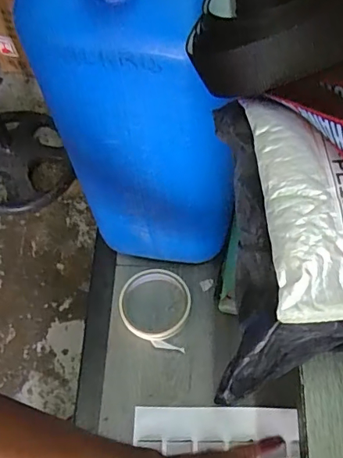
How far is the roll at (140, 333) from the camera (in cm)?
61.2
